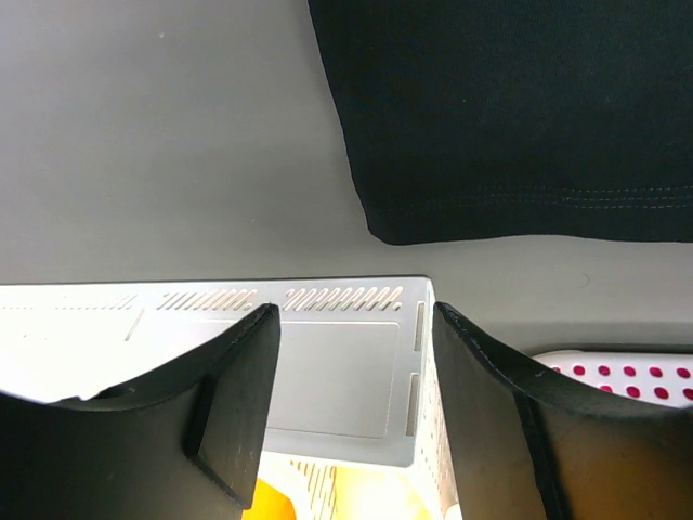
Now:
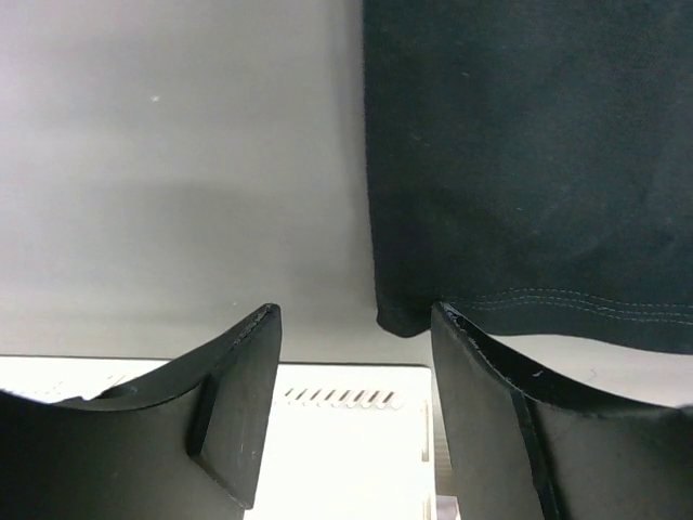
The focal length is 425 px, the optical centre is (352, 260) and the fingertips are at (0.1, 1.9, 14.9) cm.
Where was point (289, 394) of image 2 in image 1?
[298, 308]
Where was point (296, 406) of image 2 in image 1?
[303, 315]
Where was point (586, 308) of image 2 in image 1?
[552, 201]
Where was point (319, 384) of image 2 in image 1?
[324, 295]
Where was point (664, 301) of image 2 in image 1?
[623, 186]
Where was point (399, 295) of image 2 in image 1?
[380, 202]
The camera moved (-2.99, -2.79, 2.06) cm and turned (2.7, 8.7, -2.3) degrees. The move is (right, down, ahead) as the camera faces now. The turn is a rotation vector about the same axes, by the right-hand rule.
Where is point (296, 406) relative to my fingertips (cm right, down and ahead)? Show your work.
Match in image 1: (303, 315)
Lens distortion: small
Without the rotation = (303, 315) rotated by (-2.7, -8.7, 2.3) degrees = (233, 334)
Disparity in y = 334 - 406 = -72 px
Pixels from centre = 334 - 260 = 74 px
Depth = (focal length × move down - pixels from centre × move ahead) / disparity = (425 × (-2.79) - 74 × 2.06) / (-72) = (-1185.75 - 152.44) / (-72) = -1338.19 / (-72) = 18.6 cm
Right of the camera = (x - centre x) × depth / focal length = (296 - 352) × 18.6 / 425 = -2.5 cm
Down from the camera = (y - centre y) × depth / focal length = (406 - 260) × 18.6 / 425 = 6.4 cm
Offset = (right, down, depth) - fingertips = (-2.5, 6.4, 18.6) - (0.1, 1.9, 14.9) = (-2.6, 4.5, 3.7) cm
Between the fingers? no
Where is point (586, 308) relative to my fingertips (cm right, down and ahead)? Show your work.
Match in image 1: (552, 201)
Lens distortion: small
Without the rotation = (552, 201) rotated by (-2.7, -8.7, 2.3) degrees = (479, 230)
Disparity in x = 479 - 586 = -107 px
Pixels from centre = 479 - 352 = 127 px
Depth = (focal length × move right - pixels from centre × move ahead) / disparity = (425 × (-2.99) - 127 × 2.06) / (-107) = (-1270.75 - 261.62) / (-107) = -1532.37 / (-107) = 14.3 cm
Right of the camera = (x - centre x) × depth / focal length = (586 - 352) × 14.3 / 425 = 7.9 cm
Down from the camera = (y - centre y) × depth / focal length = (308 - 260) × 14.3 / 425 = 1.6 cm
Offset = (right, down, depth) - fingertips = (7.9, 1.6, 14.3) - (0.1, 1.9, 14.9) = (7.8, -0.3, -0.6) cm
Between the fingers? no
